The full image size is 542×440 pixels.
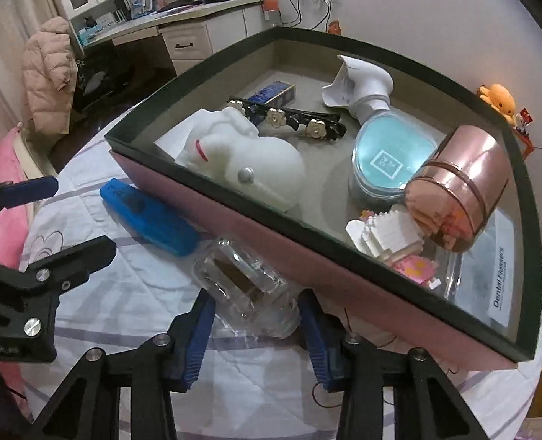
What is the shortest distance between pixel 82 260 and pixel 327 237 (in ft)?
0.36

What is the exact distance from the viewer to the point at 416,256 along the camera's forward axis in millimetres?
98

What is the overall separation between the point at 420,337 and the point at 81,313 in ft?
0.67

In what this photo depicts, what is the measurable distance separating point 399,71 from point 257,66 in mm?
151

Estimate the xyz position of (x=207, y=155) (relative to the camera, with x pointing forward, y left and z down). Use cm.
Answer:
(11.0, 3.1, -3.2)

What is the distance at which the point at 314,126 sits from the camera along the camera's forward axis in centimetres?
16.3

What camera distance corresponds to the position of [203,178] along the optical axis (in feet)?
0.30

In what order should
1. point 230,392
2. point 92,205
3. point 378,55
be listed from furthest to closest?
point 378,55, point 92,205, point 230,392

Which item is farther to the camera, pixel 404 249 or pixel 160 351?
pixel 404 249

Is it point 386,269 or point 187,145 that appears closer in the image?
point 386,269

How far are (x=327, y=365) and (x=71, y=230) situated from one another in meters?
0.21

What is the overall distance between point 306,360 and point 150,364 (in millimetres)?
77

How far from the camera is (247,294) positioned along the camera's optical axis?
0.10 meters

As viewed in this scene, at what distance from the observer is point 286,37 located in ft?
0.70

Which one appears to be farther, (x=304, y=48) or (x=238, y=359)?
(x=304, y=48)

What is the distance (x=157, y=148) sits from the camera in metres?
0.15

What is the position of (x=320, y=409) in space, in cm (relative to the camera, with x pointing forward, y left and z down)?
(8.9, -2.7, 9.4)

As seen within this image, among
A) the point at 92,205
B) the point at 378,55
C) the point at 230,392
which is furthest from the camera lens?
the point at 378,55

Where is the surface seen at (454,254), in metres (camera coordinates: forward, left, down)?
(0.095, -0.097, 0.016)

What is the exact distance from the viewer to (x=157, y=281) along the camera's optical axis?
12.6cm

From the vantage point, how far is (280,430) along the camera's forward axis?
0.08m

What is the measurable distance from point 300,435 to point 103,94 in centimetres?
194.0

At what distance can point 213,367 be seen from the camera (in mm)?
102
